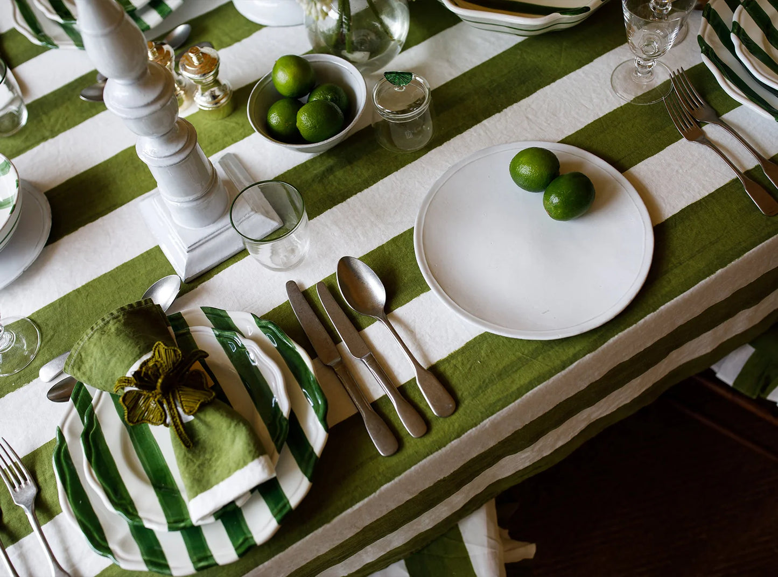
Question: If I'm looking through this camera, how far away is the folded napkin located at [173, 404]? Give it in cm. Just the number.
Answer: 86.8

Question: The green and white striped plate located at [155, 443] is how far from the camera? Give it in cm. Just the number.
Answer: 91.3

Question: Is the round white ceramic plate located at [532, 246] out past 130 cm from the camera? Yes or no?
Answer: no

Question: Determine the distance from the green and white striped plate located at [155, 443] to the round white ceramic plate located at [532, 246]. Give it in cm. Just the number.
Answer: 45.8

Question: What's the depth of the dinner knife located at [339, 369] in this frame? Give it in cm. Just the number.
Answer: 94.6

